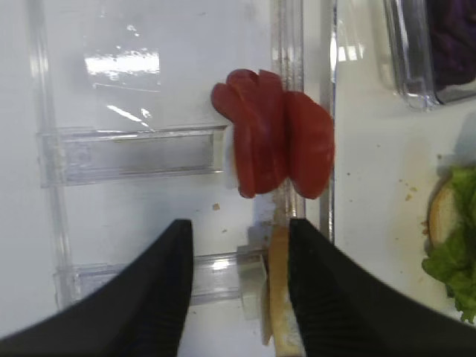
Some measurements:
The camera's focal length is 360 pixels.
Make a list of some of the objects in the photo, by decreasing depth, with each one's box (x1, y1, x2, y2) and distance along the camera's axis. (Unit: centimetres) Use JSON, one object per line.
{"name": "green lettuce", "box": [422, 168, 476, 323], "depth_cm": 27.6}
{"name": "bread bun", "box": [428, 181, 460, 247], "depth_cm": 27.2}
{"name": "clear plastic container", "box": [25, 0, 304, 307], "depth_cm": 26.2}
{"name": "purple cabbage", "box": [426, 0, 476, 89], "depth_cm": 23.0}
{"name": "red tomato slice", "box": [211, 83, 255, 198], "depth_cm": 22.2}
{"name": "clear plastic container", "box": [385, 0, 476, 109], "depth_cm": 22.1}
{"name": "red tomato slice", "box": [227, 69, 282, 193], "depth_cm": 21.5}
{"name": "red tomato slice", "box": [259, 70, 289, 187], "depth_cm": 21.4}
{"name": "red tomato slice", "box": [285, 91, 335, 199], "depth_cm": 19.8}
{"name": "bread bun", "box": [268, 227, 303, 357], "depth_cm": 19.6}

